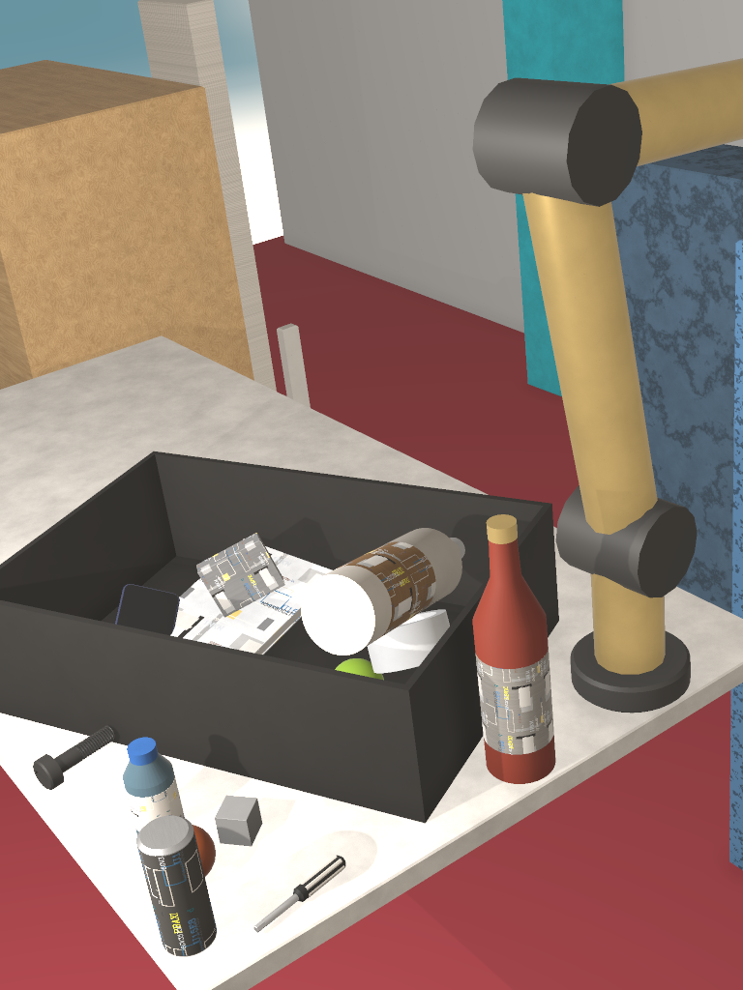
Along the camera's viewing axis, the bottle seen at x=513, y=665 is one hundred thirty-five centimetres out.
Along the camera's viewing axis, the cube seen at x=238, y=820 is one hundred thirty-seven centimetres out.
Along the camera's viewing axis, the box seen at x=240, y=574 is one hundred sixty-seven centimetres out.
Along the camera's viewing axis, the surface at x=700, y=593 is three hundred twenty-three centimetres out.
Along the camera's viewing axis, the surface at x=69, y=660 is one hundred fifty-three centimetres out.
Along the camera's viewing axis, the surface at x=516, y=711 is one hundred thirty-seven centimetres out.
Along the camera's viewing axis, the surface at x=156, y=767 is one hundred thirty-seven centimetres out.
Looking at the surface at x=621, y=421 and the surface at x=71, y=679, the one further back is the surface at x=71, y=679.
